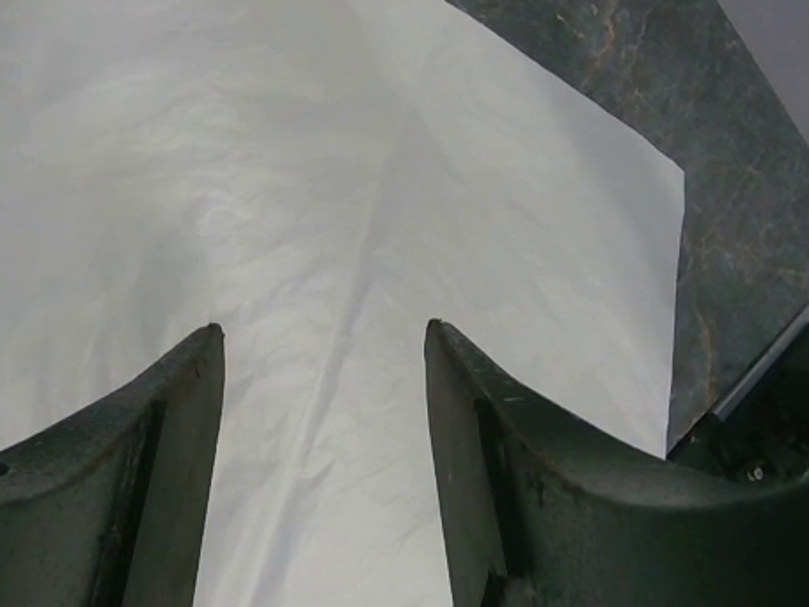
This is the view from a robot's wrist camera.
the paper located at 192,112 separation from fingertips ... 29.0 cm
